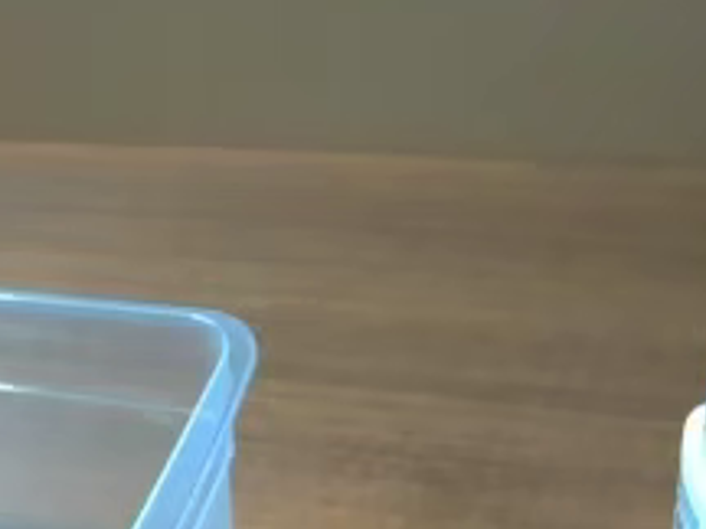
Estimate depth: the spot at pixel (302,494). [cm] 38.3 centimeters
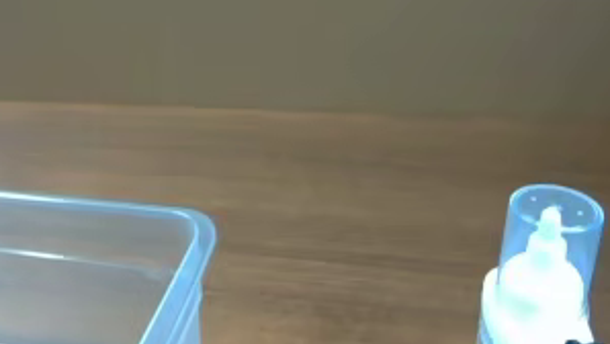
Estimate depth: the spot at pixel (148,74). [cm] 63.8 centimeters
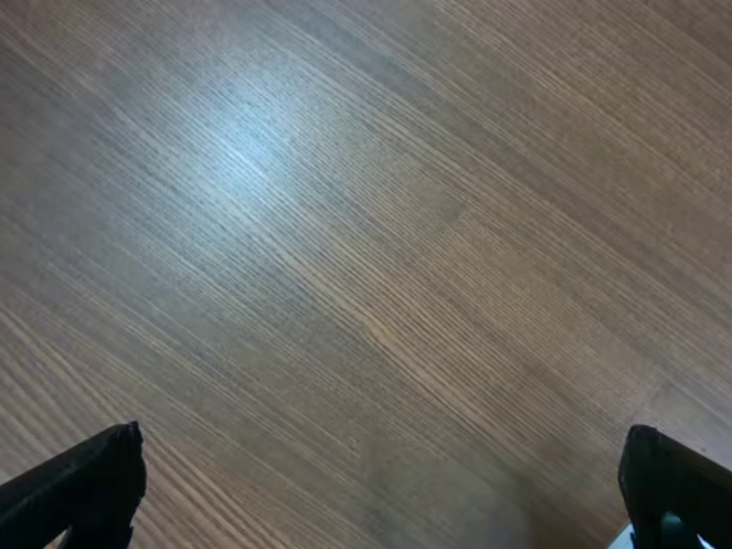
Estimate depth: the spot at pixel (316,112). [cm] 30.6 centimeters
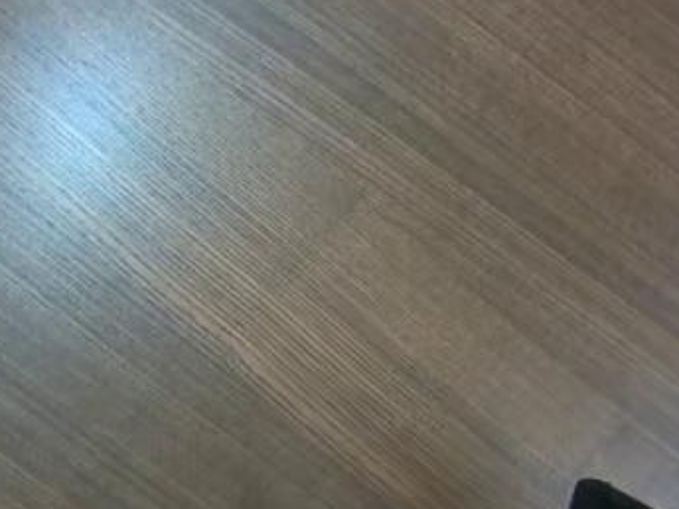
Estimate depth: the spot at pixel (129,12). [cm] 30.3 centimeters
